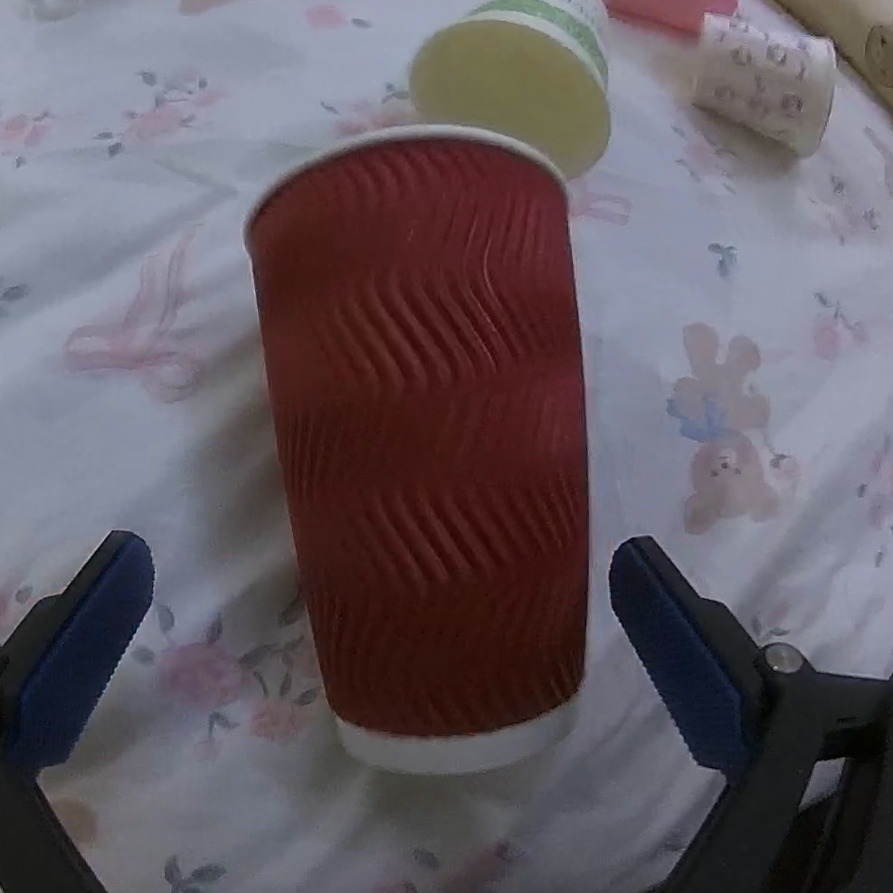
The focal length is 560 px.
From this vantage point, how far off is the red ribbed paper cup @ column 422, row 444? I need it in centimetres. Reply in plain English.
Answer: From the lens, the red ribbed paper cup @ column 422, row 444 is about 10.1 cm away.
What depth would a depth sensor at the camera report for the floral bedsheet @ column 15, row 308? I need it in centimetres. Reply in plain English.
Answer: In this image, the depth of the floral bedsheet @ column 15, row 308 is roughly 16.5 cm.
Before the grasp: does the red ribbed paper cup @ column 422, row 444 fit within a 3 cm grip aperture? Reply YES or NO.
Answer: NO.
